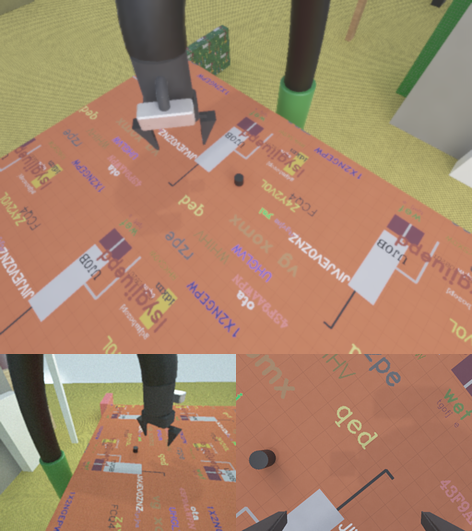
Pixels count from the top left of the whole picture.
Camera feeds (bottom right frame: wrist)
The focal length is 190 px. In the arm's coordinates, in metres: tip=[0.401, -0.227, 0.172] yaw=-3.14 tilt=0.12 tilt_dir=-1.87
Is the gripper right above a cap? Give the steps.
Cap: pixel (261, 459)
Going straight down, the gripper lands at: (350, 476)
Error right in the image ≈ -0.091 m
Error up in the image ≈ 0.021 m
Image right, in the arm's axes = (cos(yaw), sin(yaw)) = (cos(-3.14), sin(-3.14)) = (-1.000, -0.002)
Image up, in the arm's axes = (-sin(yaw), cos(yaw)) = (0.002, -1.000)
Move = error right · image right + error up · image up = -0.091 · (-1.000, -0.002) + 0.021 · (0.002, -1.000) = (0.091, -0.021) m
Goal = tip + move = (0.401, -0.227) + (0.091, -0.021) = (0.492, -0.248) m
Distance to move = √(0.091² + (-0.021)²) = 0.093 m
Lined up (within 0.02 m)? 0.093 ≥ 0.02, so no
